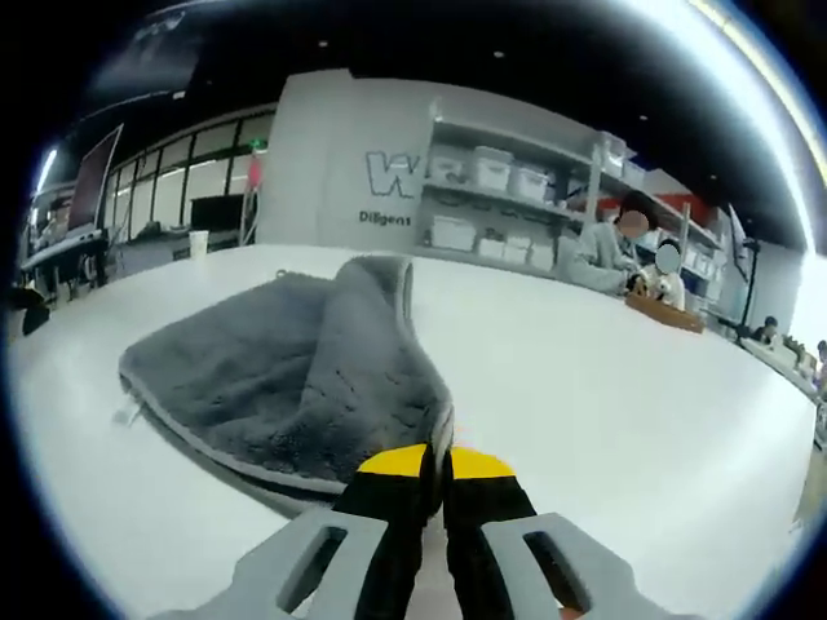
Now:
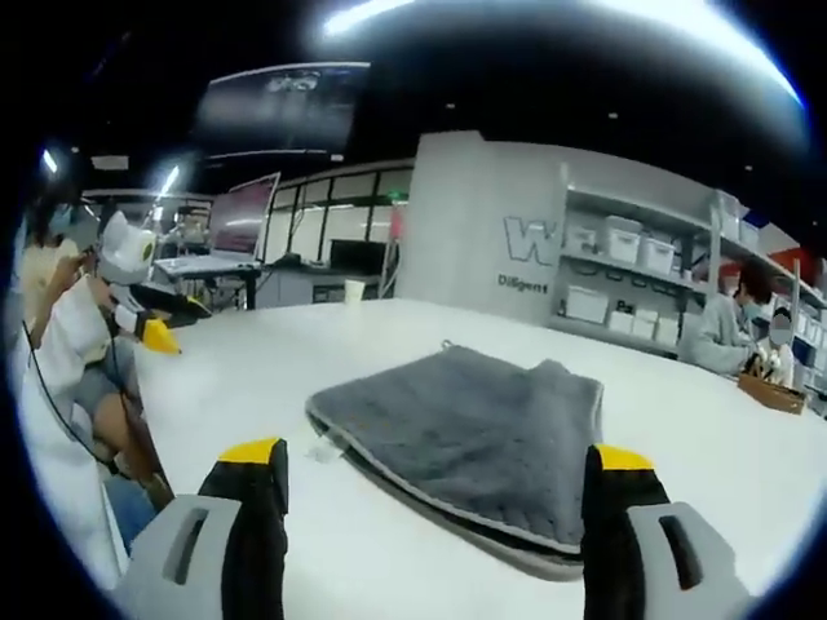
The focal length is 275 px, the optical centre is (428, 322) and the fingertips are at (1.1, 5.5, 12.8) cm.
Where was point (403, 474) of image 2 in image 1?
[187, 422]
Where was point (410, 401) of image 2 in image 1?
[216, 334]
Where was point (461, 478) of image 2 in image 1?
[253, 417]
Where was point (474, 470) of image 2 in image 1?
[273, 405]
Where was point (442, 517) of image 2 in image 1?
[230, 473]
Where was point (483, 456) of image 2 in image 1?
[286, 386]
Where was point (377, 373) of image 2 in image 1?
[192, 313]
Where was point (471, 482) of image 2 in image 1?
[262, 421]
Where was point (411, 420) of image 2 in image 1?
[211, 355]
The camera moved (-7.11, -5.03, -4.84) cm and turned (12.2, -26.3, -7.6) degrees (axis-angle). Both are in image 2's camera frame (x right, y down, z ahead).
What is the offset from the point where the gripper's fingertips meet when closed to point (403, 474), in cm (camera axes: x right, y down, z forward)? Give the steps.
Same point in image 1: (187, 422)
Lens distortion: too large to triangulate
Depth by eye ≈ 18.8 cm
Right of the camera ≈ -1.9 cm
Down from the camera ≈ 11.8 cm
Offset = (right, down, depth) − fingertips = (-1.9, 11.8, 18.8) − (1.1, 5.5, 12.8) = (-3.0, 6.3, 6.0) cm
Between the fingers? no
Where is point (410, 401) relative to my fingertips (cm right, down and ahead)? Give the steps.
Same point in image 1: (216, 334)
Lens distortion: too large to triangulate
Depth by eye ≈ 31.4 cm
Right of the camera ≈ -2.2 cm
Down from the camera ≈ 9.3 cm
Offset = (right, down, depth) − fingertips = (-2.2, 9.3, 31.4) − (1.1, 5.5, 12.8) = (-3.3, 3.8, 18.6) cm
Between the fingers? no
